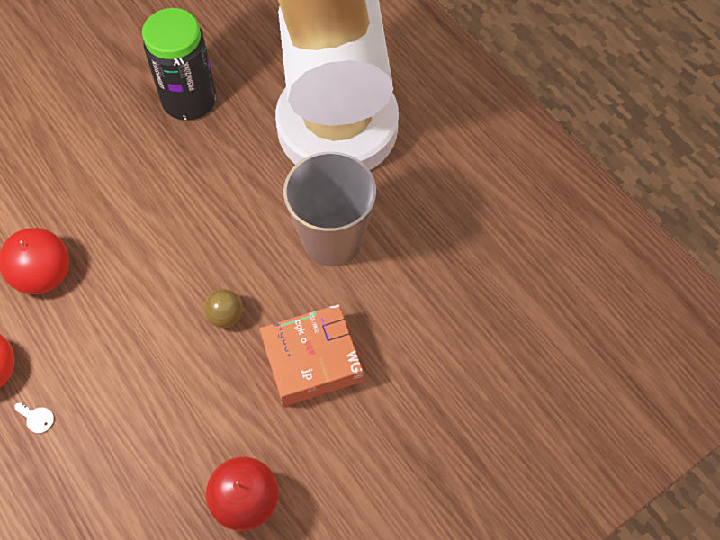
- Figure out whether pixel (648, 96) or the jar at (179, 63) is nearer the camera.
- Should be the jar at (179, 63).
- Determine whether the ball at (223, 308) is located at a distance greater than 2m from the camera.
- No.
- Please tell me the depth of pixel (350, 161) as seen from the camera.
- Looks like 0.961m.
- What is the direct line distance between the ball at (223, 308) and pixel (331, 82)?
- I get 0.248m.
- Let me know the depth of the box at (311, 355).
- It's roughly 0.941m from the lens.
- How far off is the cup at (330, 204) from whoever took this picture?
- Approximately 1.027m.
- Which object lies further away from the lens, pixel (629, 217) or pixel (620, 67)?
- The more distant is pixel (620, 67).
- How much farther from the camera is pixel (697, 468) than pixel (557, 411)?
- I'd say 0.856m.
